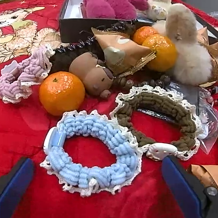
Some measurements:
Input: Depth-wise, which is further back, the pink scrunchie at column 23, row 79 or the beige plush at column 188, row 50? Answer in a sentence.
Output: Depth comparison of the pink scrunchie at column 23, row 79 and the beige plush at column 188, row 50: the farther is the beige plush.
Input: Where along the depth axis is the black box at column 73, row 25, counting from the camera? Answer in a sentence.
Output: The distance from the camera to the black box at column 73, row 25 is 19.4cm.
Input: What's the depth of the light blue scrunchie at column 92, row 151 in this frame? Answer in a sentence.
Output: The light blue scrunchie at column 92, row 151 has a depth from the camera of 12.1cm.
